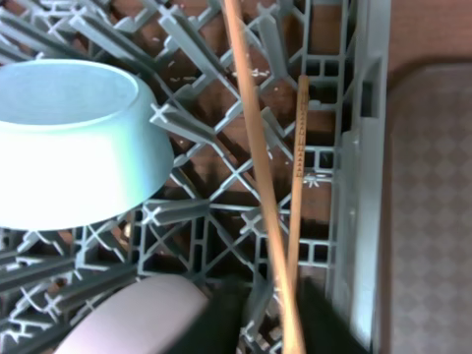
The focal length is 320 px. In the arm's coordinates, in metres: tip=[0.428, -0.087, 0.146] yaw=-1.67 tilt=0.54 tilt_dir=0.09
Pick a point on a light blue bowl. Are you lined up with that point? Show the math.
Light blue bowl: at (52, 138)
Where the gripper would land: (289, 239)
Offset right in the picture ≈ -0.104 m
Offset up in the picture ≈ 0.053 m
Picture right, in the arm's axes = (cos(yaw), sin(yaw)) = (cos(-1.67), sin(-1.67)) = (-0.099, -0.995)
Picture up, in the arm's axes = (-sin(yaw), cos(yaw)) = (0.995, -0.099)
Move = offset right × picture right + offset up × picture up = -0.104 × (-0.099, -0.995) + 0.053 × (0.995, -0.099) = (0.063, 0.098) m
Goal = tip + move = (0.428, -0.087) + (0.063, 0.098) = (0.491, 0.011) m
Distance to move = √(0.063² + 0.098²) = 0.117 m
Lined up (within 0.02 m)? 0.117 ≥ 0.02, so no
